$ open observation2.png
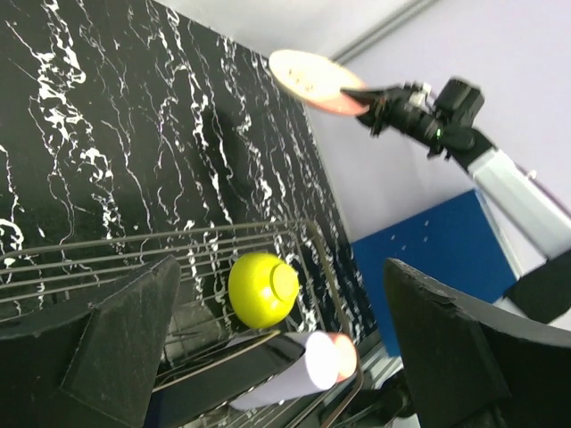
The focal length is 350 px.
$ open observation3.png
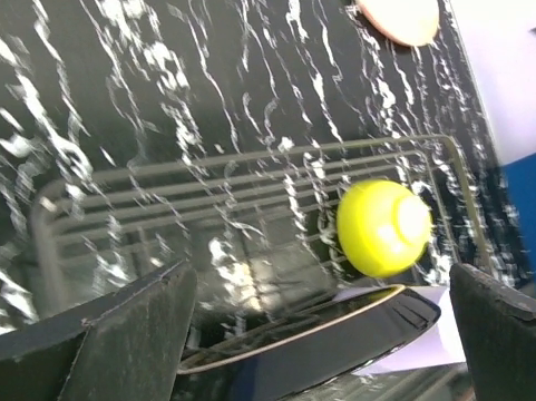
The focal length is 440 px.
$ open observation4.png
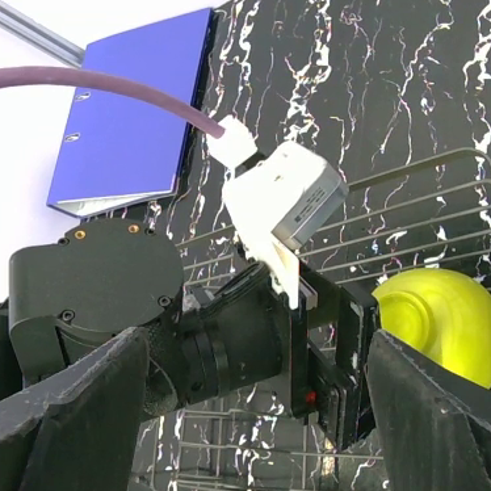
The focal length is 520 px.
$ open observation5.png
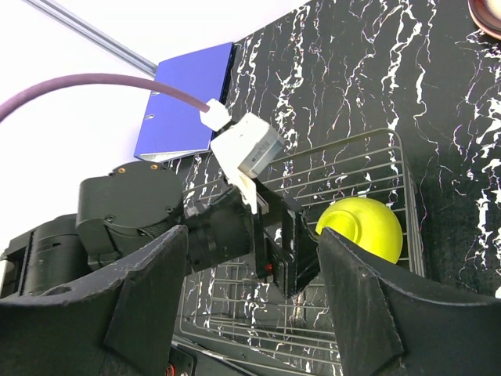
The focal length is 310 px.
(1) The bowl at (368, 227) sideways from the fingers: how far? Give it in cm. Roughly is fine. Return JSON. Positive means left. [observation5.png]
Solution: {"left_cm": -13}
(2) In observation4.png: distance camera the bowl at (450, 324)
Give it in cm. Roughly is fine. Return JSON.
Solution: {"value_cm": 34}
